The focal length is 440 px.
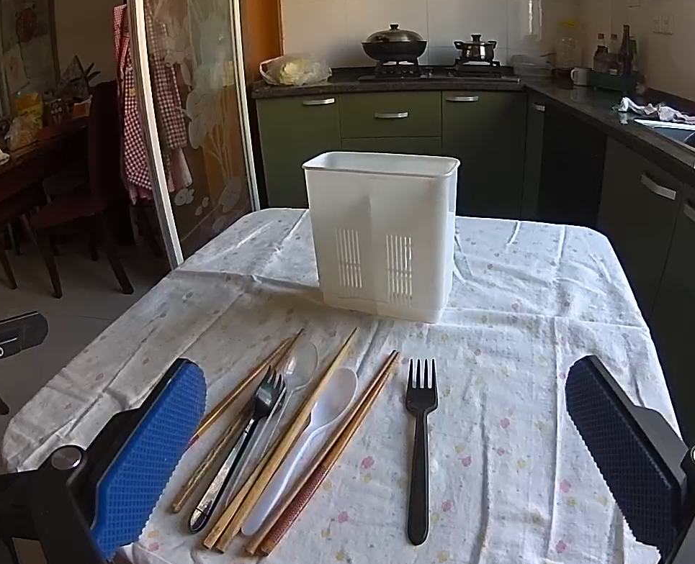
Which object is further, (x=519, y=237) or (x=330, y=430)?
(x=519, y=237)

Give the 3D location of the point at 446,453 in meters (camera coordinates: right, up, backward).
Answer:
(0.071, -0.129, -0.307)

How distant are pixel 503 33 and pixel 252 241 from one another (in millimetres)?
2185

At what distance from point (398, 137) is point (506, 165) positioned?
0.53m

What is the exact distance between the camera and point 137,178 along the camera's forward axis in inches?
61.10

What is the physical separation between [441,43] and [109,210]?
1930mm

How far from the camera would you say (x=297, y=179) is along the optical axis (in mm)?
2142

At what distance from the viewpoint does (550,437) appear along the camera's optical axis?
0.991ft

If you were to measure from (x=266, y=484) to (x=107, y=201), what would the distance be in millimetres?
1862

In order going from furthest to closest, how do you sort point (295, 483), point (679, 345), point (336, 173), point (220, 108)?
1. point (220, 108)
2. point (679, 345)
3. point (336, 173)
4. point (295, 483)

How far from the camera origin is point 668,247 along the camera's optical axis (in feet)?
2.39

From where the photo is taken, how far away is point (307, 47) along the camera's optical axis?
2.28 metres

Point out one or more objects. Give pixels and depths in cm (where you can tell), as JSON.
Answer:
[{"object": "white flowered cloth", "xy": [528, 416], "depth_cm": 32.4}, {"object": "clear spoon", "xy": [300, 365]}, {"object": "white spoon", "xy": [312, 438], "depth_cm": 32.8}, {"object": "separate black fork", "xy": [420, 445], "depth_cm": 31.1}, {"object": "white plastic utensil holder", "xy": [382, 235], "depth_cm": 41.2}]

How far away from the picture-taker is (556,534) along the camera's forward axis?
0.757 feet

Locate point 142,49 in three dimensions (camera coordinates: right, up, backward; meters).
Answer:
(-0.609, 0.653, -1.062)

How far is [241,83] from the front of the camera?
183.3 centimetres

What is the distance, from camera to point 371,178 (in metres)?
0.39

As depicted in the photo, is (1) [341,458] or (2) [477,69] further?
(2) [477,69]
